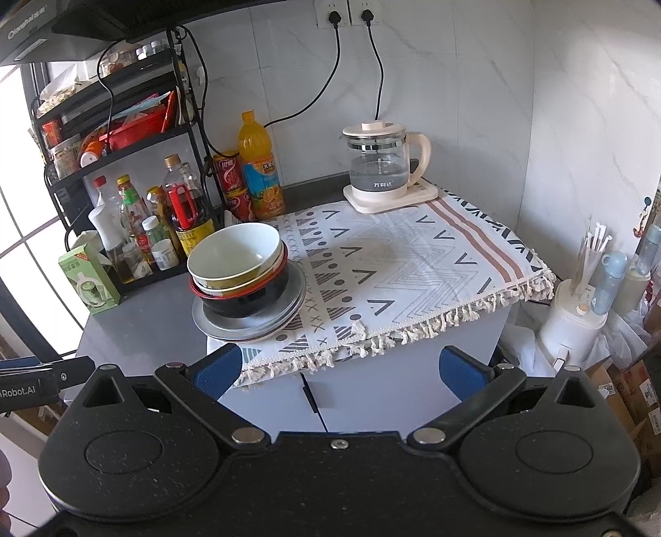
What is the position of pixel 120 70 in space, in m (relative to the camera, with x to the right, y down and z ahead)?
(-0.444, -0.413, 0.402)

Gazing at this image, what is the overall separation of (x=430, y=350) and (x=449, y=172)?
63.7 centimetres

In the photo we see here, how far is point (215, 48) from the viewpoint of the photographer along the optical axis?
21.24 inches

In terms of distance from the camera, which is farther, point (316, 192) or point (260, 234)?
point (316, 192)

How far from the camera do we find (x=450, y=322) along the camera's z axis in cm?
47.8

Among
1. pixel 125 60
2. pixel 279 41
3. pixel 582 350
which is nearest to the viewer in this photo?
pixel 125 60

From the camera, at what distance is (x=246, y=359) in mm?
437

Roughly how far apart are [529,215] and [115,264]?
1441 millimetres

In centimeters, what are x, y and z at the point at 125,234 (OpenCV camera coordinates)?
(-50.0, -9.2, 59.6)

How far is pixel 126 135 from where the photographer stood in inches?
18.00

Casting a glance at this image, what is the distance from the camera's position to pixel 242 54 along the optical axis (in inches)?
22.48

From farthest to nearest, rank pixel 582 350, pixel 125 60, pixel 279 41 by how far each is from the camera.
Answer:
pixel 582 350
pixel 279 41
pixel 125 60

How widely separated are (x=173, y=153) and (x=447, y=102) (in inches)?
31.04

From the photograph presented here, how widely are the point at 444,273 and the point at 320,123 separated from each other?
0.503m

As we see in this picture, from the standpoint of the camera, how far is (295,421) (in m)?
0.609

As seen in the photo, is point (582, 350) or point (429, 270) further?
point (582, 350)

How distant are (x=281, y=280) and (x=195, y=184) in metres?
0.319

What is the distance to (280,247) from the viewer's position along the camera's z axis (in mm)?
444

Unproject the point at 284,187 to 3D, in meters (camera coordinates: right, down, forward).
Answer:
(-0.149, -0.236, 0.809)

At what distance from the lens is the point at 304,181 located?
2.700 feet

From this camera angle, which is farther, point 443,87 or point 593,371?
point 443,87

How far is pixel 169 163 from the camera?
531 millimetres

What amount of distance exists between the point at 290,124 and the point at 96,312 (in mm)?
676
